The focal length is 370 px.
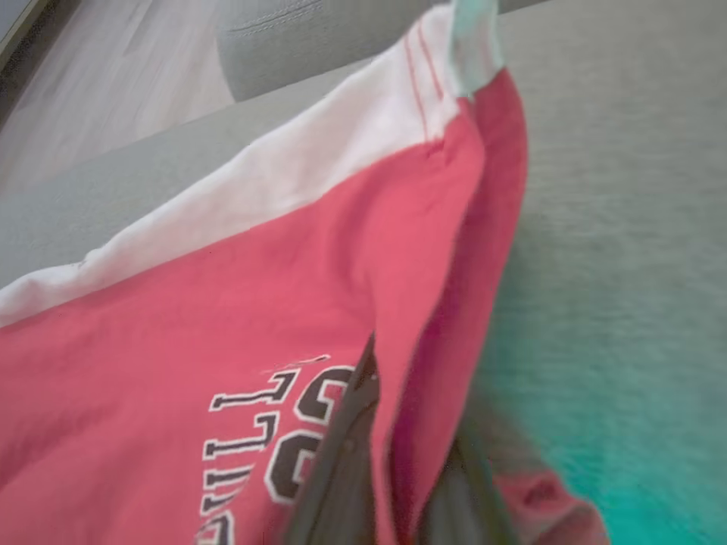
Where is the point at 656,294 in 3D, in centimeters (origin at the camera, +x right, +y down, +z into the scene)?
(7.5, 0.5, 8.8)

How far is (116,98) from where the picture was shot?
1.392 metres

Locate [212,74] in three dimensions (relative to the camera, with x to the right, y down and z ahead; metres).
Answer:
(-0.429, -0.564, 1.139)

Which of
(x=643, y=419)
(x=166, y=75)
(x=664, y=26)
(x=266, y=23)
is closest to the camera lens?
(x=643, y=419)

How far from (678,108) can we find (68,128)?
6.175 ft

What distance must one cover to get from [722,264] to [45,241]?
0.354 m

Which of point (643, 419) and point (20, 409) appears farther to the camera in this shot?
point (20, 409)

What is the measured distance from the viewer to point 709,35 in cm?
11.7

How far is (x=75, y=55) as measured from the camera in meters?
1.847

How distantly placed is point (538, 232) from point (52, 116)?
6.908 feet

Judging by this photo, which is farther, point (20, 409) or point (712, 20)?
point (20, 409)

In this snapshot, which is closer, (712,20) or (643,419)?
(643,419)

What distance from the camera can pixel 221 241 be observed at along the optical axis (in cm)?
14.1

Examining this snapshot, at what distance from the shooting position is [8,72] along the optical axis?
1972mm

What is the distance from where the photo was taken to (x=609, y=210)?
103 mm

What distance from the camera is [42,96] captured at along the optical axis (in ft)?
5.845

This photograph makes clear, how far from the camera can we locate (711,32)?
11.8 cm

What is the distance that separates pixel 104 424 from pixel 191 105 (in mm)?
1186

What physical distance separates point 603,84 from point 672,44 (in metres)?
0.028

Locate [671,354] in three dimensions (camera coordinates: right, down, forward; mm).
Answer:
(73, 19, 81)

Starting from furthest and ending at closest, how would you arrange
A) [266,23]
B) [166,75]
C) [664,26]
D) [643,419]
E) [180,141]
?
1. [166,75]
2. [266,23]
3. [180,141]
4. [664,26]
5. [643,419]

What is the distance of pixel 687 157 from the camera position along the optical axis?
100mm
